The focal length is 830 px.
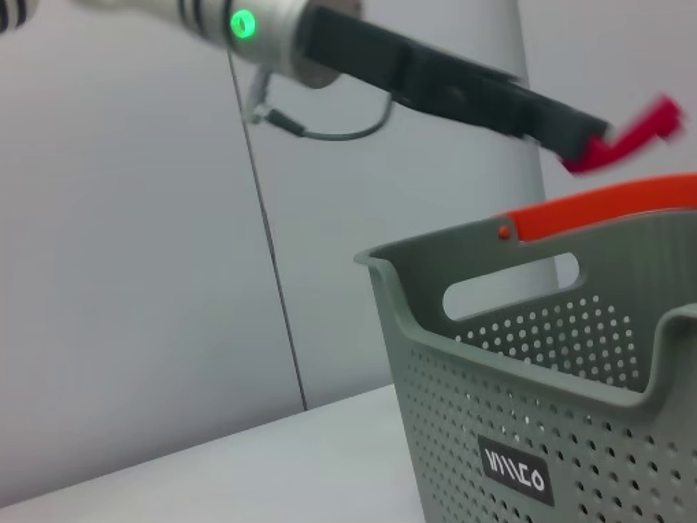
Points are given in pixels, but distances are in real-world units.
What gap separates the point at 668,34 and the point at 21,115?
1.899 feet

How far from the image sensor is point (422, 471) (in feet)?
1.66

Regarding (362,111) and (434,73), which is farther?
(362,111)

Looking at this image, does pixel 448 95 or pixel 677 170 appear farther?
pixel 677 170

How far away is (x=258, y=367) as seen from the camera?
882 millimetres

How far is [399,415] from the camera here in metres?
0.81

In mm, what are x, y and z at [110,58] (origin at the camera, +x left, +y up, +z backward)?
(225, 192, -789)

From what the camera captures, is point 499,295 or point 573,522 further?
point 499,295

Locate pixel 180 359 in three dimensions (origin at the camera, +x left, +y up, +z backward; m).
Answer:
(0.174, -0.101, -0.852)

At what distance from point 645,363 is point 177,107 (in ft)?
1.61

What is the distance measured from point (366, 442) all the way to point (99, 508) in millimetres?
242

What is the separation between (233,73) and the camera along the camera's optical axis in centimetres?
83.1

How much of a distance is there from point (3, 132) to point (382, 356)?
45.3cm

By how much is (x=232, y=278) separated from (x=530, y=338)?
366 mm

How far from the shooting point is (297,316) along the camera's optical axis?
890 mm

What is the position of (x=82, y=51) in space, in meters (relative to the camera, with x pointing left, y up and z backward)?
(0.248, 0.196, -0.780)

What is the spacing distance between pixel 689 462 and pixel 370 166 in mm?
645

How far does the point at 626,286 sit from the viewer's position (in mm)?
609

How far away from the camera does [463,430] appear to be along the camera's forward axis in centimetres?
42.7

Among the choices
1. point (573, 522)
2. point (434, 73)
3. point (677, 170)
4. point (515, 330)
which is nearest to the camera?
point (573, 522)

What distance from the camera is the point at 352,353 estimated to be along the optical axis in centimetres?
91.8

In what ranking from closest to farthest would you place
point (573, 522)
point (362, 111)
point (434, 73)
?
point (573, 522)
point (434, 73)
point (362, 111)

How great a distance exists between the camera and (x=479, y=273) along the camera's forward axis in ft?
1.88
